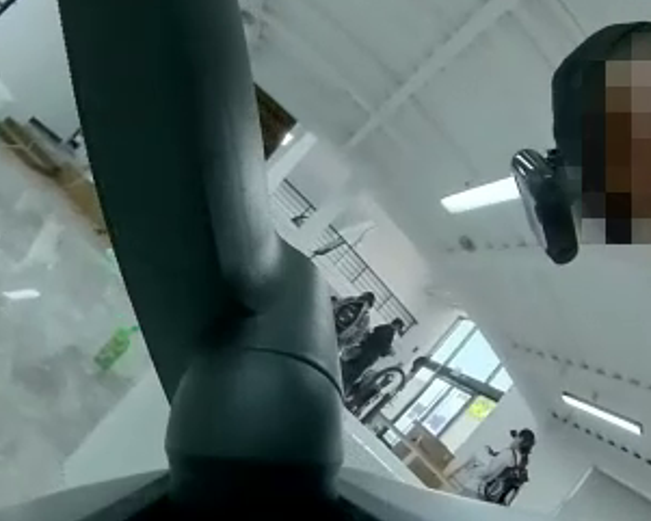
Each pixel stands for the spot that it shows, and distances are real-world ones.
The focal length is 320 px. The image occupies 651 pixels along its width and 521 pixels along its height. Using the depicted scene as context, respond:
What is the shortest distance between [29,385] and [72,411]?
0.501ft

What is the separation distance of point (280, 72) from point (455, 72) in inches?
91.05

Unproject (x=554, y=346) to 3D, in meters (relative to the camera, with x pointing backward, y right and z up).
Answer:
(-4.190, 3.227, -1.073)

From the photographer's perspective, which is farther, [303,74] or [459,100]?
[303,74]

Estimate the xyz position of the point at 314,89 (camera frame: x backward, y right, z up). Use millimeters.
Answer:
(-3885, -71, 2076)

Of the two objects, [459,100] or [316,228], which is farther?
[316,228]

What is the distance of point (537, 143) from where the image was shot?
249.1 cm

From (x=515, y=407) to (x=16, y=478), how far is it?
6595 mm

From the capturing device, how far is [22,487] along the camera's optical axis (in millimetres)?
380

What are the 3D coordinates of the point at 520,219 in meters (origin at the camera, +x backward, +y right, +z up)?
(-3.229, 1.953, 0.445)

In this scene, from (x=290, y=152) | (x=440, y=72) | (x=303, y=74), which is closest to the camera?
(x=440, y=72)

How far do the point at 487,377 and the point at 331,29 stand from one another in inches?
223.53

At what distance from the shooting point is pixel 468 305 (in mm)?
4683

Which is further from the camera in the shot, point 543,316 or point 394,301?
point 394,301

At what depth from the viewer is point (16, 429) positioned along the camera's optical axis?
479mm

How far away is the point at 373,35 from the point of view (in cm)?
273.7

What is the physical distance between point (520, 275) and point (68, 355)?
4349mm

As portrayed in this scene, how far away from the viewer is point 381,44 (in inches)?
108.77

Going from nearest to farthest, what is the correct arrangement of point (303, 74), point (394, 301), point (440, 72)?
point (440, 72), point (303, 74), point (394, 301)

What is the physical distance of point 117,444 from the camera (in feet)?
1.74

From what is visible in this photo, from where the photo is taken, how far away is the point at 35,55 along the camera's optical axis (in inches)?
95.65

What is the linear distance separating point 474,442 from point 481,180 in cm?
434.4

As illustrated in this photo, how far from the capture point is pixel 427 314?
5662mm
